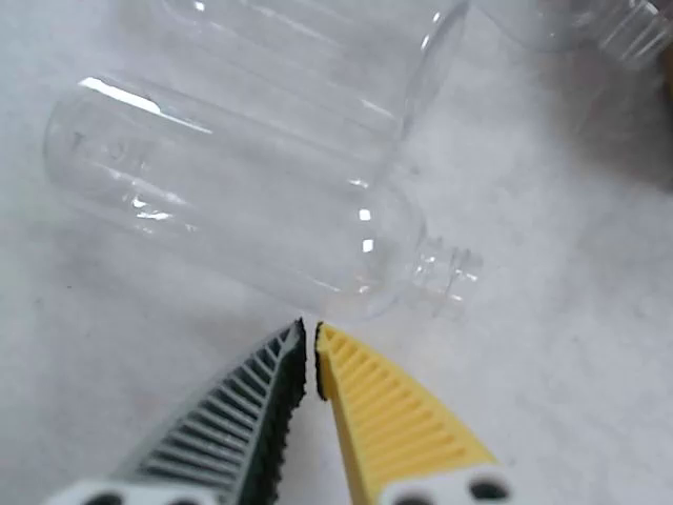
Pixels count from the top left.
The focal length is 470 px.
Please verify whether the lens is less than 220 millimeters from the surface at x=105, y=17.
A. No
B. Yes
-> B. Yes
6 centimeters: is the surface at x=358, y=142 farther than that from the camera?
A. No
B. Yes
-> B. Yes
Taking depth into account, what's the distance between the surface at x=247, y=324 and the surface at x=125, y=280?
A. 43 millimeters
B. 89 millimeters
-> A. 43 millimeters
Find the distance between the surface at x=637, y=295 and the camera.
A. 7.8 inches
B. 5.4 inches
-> B. 5.4 inches
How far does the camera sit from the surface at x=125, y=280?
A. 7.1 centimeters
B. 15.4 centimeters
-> B. 15.4 centimeters
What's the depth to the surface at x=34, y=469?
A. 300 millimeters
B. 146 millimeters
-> B. 146 millimeters
